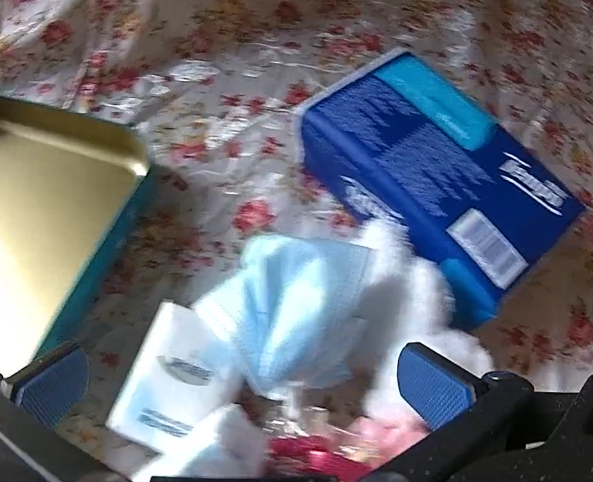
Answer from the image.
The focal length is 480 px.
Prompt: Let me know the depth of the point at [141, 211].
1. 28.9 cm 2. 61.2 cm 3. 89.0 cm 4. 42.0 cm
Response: 1.

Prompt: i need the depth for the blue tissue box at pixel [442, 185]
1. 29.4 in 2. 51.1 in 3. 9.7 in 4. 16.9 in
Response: 3.

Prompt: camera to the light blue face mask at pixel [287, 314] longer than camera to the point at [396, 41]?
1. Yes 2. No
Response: 2.

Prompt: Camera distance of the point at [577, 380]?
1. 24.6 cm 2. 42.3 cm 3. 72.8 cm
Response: 1.

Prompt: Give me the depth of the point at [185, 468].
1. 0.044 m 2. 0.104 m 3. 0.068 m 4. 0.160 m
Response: 4.

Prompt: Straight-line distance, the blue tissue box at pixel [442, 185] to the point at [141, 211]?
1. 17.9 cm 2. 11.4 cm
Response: 1.

